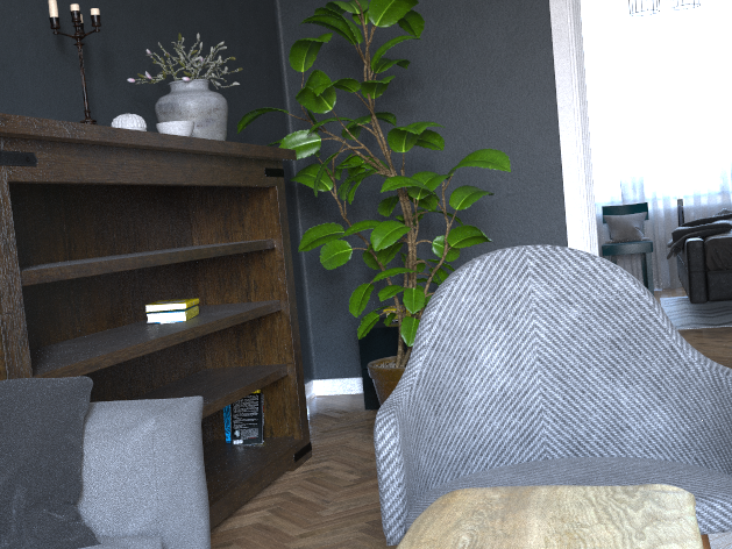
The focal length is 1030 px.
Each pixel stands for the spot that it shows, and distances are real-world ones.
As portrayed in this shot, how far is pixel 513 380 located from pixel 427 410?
0.21m

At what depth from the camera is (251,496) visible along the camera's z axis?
11.0 feet

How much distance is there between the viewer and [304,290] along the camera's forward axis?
5.34 m

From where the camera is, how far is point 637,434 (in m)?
1.89

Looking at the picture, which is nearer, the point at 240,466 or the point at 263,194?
the point at 240,466

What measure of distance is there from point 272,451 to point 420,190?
3.83 ft

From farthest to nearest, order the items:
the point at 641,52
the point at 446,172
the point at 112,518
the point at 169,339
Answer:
the point at 641,52
the point at 446,172
the point at 169,339
the point at 112,518

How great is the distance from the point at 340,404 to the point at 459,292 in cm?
317

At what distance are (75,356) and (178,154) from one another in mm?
717

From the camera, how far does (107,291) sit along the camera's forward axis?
332cm

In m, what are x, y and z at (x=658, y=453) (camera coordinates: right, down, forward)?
(0.54, 0.33, 1.87)

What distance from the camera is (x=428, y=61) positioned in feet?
16.7

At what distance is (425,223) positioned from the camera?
5.16m

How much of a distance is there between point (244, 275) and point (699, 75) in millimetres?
6365

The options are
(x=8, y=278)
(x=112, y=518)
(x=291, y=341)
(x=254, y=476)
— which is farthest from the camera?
(x=291, y=341)

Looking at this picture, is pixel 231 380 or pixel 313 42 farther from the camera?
pixel 313 42

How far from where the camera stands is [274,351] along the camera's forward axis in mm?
3923

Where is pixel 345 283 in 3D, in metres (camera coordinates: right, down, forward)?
(-0.11, 0.05, 5.29)

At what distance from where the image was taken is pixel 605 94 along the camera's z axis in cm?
924

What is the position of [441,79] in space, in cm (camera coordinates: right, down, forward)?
(37, -95, 508)

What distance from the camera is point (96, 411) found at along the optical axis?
1860 mm

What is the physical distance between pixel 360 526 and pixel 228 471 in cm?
65
